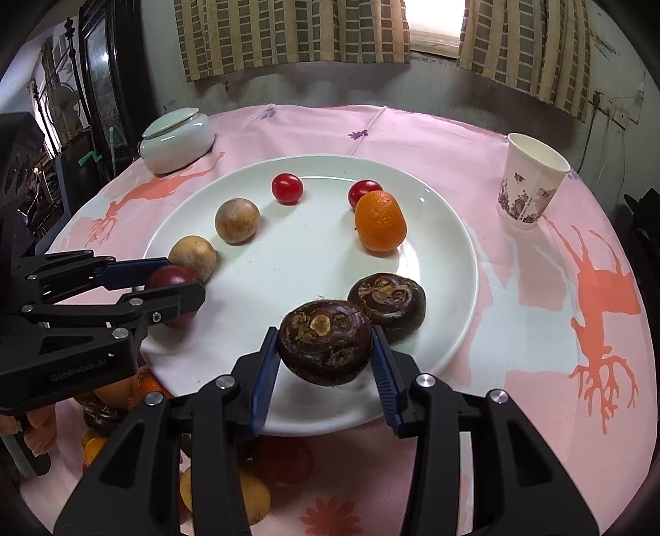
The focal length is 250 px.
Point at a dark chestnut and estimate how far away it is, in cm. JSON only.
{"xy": [324, 341], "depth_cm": 10.4}
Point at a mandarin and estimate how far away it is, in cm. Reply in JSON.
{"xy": [381, 226], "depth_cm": 17.0}
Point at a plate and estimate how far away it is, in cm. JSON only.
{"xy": [305, 254], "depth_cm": 20.0}
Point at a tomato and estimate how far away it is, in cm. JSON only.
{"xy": [287, 186], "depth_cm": 22.7}
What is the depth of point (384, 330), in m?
0.131
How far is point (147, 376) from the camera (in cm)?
10.6
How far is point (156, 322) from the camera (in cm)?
10.4
